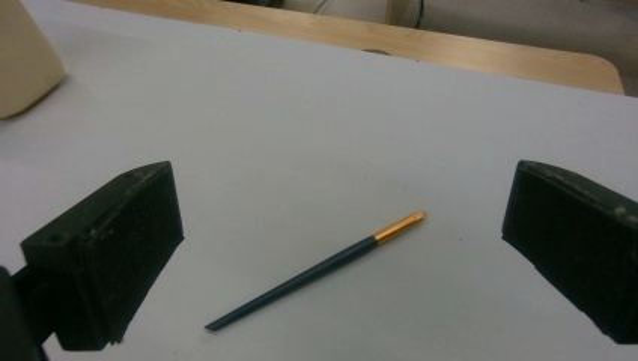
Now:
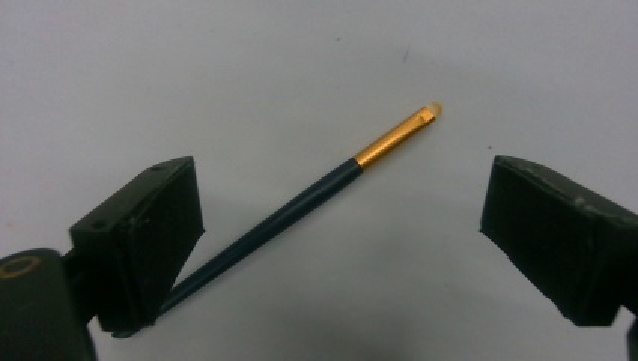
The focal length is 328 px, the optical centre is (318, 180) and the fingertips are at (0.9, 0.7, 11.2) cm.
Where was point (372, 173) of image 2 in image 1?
[384, 247]
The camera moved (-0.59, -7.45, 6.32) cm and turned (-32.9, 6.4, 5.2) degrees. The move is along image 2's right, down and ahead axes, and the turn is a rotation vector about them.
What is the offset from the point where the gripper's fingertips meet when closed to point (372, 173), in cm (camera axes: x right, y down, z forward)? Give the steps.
Same point in image 1: (384, 247)
Lens distortion: small
Corrected for the turn = (384, 247) rotated by (32.9, -6.4, -5.2) degrees = (345, 47)
Shift in y = 47 − 173 = -126 px
Pixels from centre = 47 − 180 = -133 px
Depth = (focal length × move down − pixels from centre × move ahead) / shift = (328 × (-7.45) − (-133) × 6.32) / (-126) = (-2443.6 − (-840.56)) / (-126) = -1603.04 / (-126) = 12.7 cm
Right of the camera = (x − centre x) × depth / focal length = (372 − 318) × 12.7 / 328 = 2.1 cm
Down from the camera = (y − centre y) × depth / focal length = (173 − 180) × 12.7 / 328 = -0.3 cm
From the fingertips = (right, down, depth) − fingertips = (2.1, -0.3, 12.7) − (0.9, 0.7, 11.2) = (1.2, -1.0, 1.5) cm
Would the fingertips close on that exact spot? no
